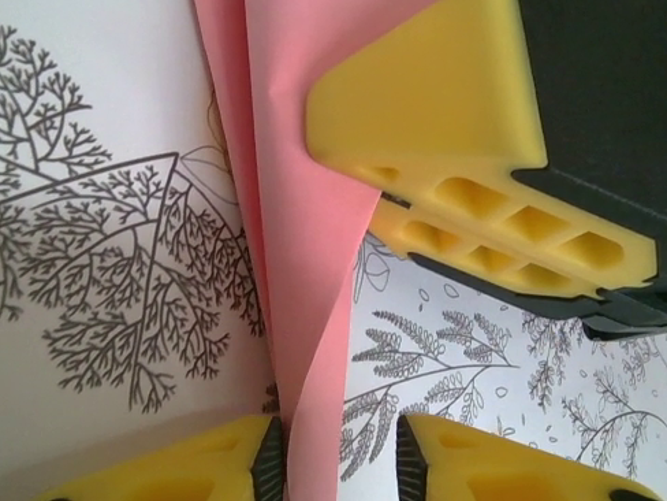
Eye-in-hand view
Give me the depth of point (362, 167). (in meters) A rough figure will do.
I'd say 0.09 meters.
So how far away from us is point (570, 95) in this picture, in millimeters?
Estimated at 76 millimeters.
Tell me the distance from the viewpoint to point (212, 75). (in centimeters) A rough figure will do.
Point (212, 75) sits about 11 centimeters away.
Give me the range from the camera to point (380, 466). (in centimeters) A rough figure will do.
Its depth is about 13 centimeters.
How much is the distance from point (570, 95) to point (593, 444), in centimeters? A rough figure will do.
~17 centimeters
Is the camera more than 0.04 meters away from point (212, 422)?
Yes
